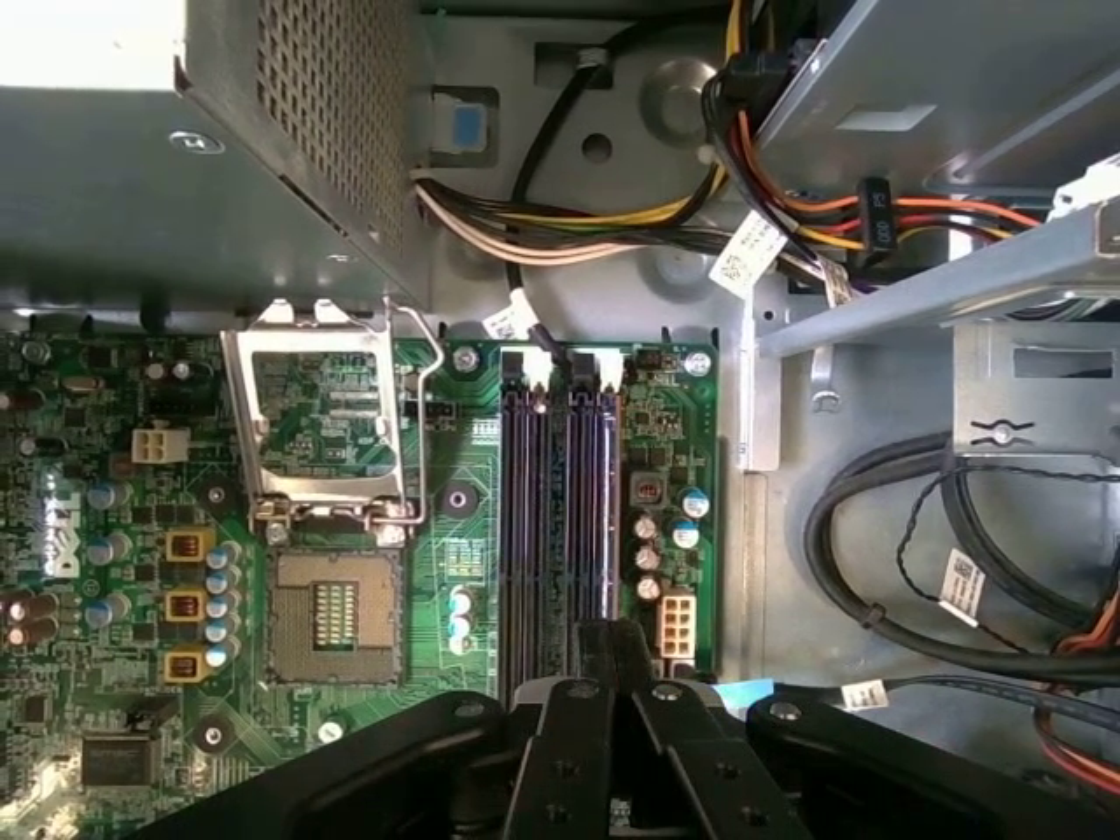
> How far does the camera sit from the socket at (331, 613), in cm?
21.3
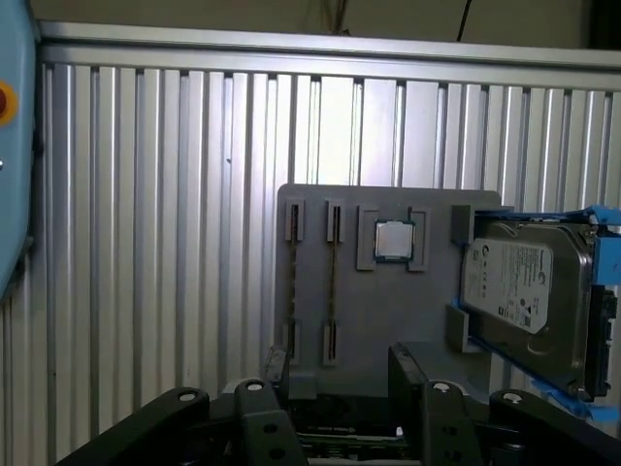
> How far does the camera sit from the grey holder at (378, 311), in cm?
35.6
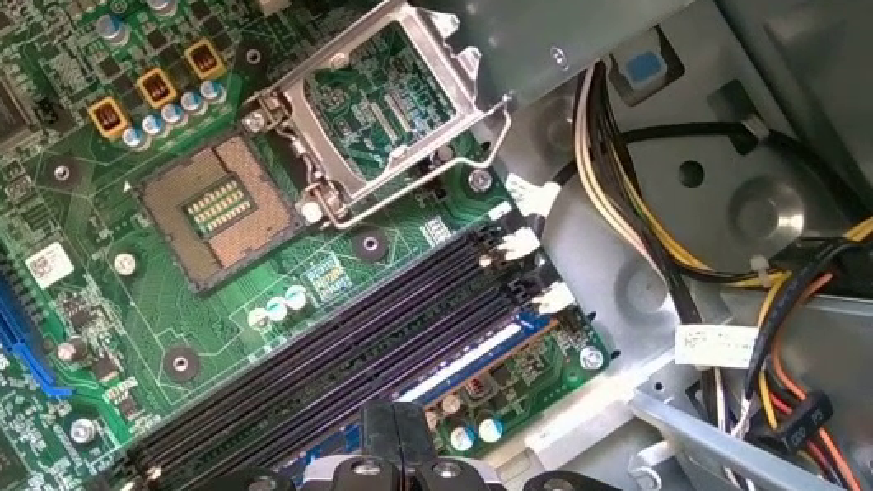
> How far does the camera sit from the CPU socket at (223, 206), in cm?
21.8
